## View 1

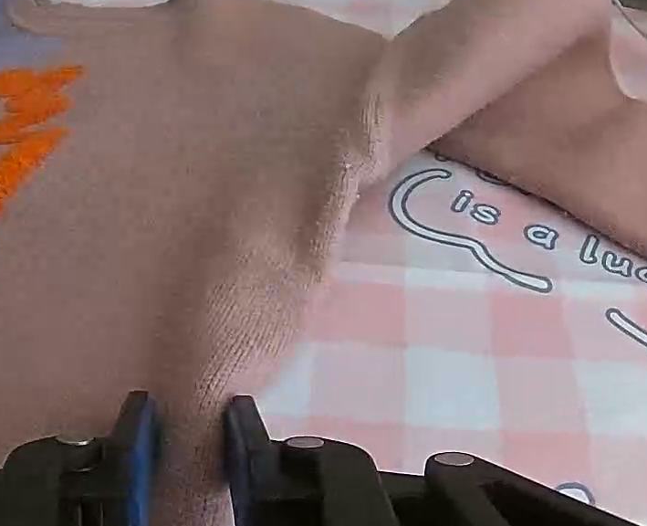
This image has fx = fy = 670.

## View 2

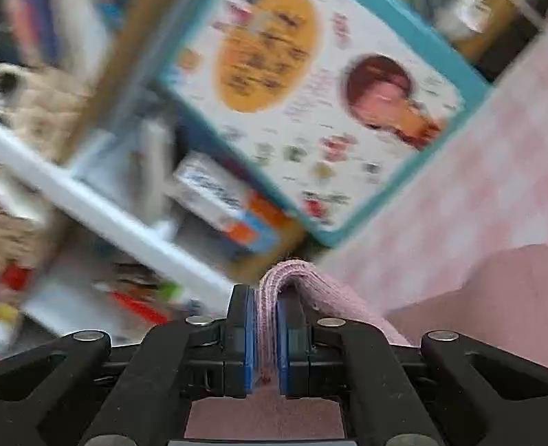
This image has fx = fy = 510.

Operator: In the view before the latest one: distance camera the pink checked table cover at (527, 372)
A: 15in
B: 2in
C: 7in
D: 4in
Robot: C: 7in
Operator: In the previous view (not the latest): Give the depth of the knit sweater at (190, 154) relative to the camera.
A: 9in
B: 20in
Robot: A: 9in
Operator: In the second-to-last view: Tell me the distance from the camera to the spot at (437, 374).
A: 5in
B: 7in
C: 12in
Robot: B: 7in
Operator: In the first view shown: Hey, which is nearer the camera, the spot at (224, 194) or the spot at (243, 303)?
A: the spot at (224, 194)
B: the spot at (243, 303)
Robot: B: the spot at (243, 303)
